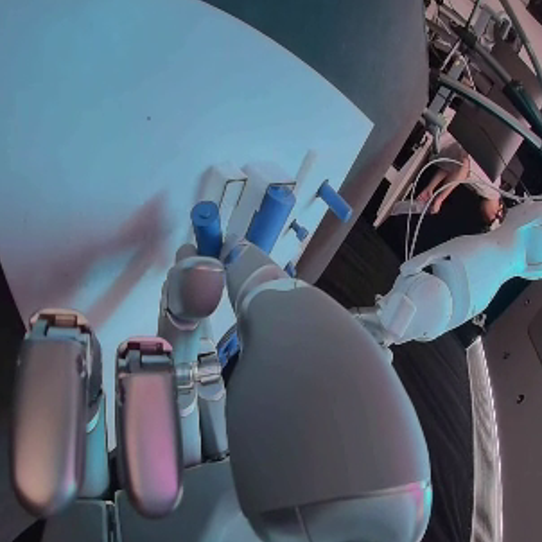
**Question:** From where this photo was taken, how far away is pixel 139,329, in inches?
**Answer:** roughly 6.3 in

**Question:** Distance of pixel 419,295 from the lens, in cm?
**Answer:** roughly 34.7 cm

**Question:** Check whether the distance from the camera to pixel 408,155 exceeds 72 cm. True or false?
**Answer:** true

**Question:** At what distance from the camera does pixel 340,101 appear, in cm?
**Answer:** roughly 20.5 cm

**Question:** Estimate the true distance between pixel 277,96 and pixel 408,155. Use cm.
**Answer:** roughly 170.3 cm

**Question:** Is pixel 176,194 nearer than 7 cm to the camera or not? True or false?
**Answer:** false

